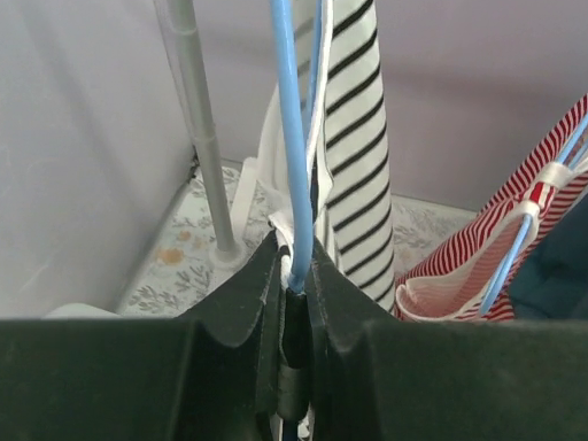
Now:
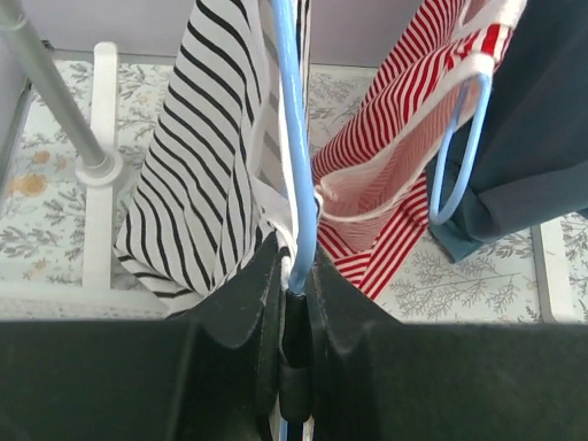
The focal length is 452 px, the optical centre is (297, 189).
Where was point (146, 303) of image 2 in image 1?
hidden
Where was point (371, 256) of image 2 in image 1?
hidden
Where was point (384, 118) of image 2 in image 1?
[464, 244]
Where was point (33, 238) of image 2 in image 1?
[162, 299]
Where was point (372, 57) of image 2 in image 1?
[474, 202]
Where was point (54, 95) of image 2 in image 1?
[214, 190]
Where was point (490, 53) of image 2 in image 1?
[536, 201]
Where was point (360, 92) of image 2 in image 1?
[460, 231]
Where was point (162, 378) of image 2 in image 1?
on the gripper
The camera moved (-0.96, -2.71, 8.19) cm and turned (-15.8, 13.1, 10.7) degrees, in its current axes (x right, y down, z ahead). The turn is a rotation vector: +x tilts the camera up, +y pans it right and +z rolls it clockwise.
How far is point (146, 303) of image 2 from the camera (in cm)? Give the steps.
Match in image 1: hidden, so can't triangulate
Estimated depth: about 40.1 cm
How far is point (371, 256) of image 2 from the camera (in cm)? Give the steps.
Match in image 1: hidden, so can't triangulate
Estimated depth: about 53.6 cm
